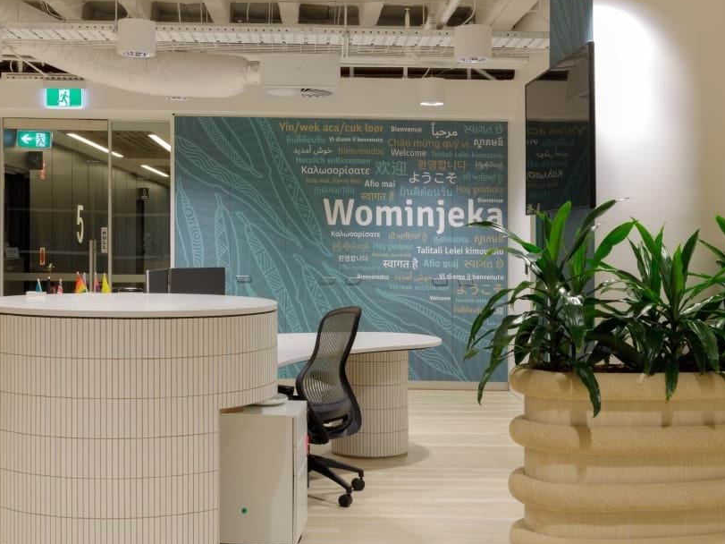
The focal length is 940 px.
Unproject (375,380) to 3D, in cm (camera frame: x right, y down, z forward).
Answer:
(8, 68, 592)

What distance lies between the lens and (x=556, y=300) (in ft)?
11.1

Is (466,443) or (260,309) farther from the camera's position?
(466,443)

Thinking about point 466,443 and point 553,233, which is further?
point 466,443

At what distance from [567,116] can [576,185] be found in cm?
35

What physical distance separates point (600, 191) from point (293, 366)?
556cm

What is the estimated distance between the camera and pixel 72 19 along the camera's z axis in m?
7.70

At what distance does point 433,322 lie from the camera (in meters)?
9.11

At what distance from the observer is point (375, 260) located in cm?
908

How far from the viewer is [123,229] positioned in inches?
370

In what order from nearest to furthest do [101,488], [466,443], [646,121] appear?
[101,488] → [646,121] → [466,443]

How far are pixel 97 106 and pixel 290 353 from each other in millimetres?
4699

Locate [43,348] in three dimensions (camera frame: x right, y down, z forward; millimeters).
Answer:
(-1136, 272, 3301)

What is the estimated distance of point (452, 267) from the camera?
9.14 meters

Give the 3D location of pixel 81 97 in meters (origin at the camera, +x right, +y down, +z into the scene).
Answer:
(-2.61, -1.62, 8.67)

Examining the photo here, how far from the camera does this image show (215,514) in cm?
350

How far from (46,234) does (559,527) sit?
7398mm

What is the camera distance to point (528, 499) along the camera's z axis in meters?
3.34

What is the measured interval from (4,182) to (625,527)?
25.5 ft

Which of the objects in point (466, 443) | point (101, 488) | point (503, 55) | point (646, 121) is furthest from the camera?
point (503, 55)

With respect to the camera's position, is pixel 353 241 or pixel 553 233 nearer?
pixel 553 233

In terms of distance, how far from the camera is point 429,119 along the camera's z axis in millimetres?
9076

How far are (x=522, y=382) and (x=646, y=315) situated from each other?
1.79 ft
